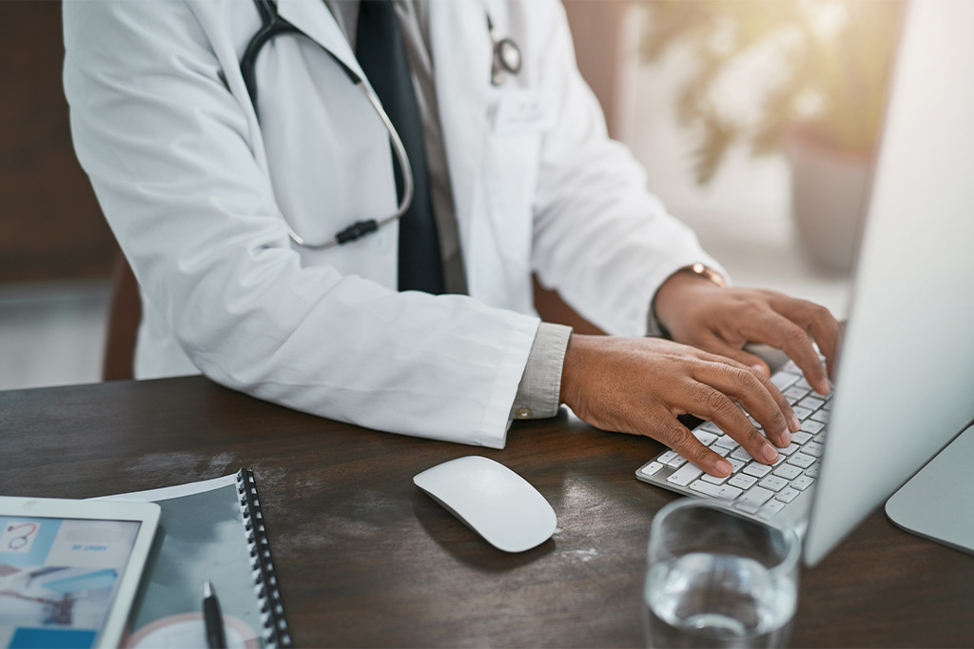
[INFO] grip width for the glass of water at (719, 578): 82mm
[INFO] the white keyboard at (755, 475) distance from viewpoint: 809mm
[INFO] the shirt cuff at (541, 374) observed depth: 908mm
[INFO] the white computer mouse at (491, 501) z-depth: 774mm
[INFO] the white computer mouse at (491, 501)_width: 50mm
